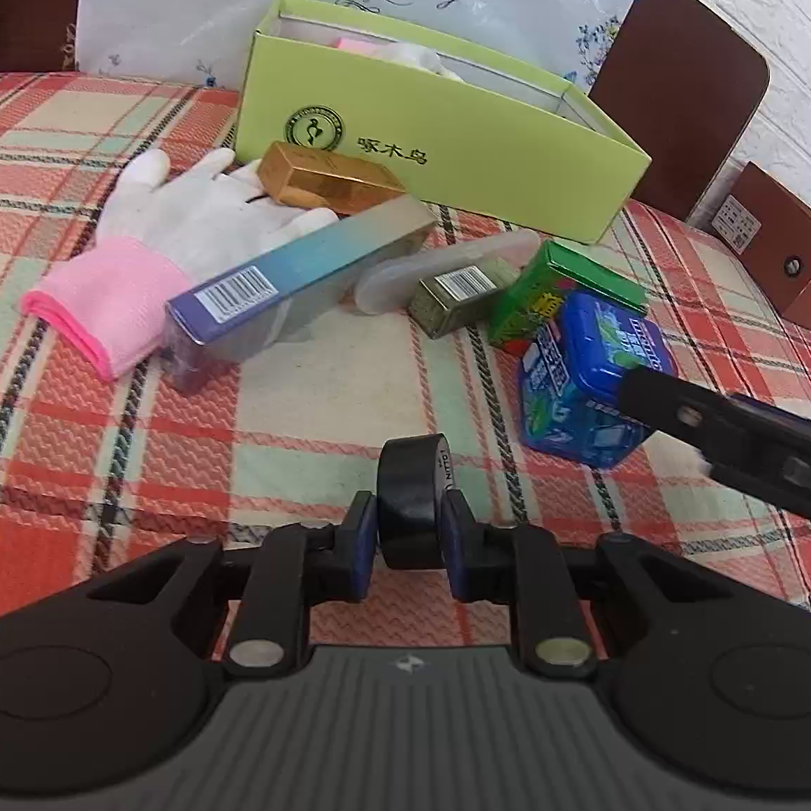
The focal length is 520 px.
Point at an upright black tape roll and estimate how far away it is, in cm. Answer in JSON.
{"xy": [413, 497], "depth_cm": 13.8}
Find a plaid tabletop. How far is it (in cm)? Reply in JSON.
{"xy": [32, 434], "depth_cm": 15.0}
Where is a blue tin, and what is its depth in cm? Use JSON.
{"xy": [591, 378], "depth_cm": 19.3}
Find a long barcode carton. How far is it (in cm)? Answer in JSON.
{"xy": [297, 274], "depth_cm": 19.5}
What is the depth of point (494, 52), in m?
0.390
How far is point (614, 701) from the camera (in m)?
0.050
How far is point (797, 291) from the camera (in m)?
0.448
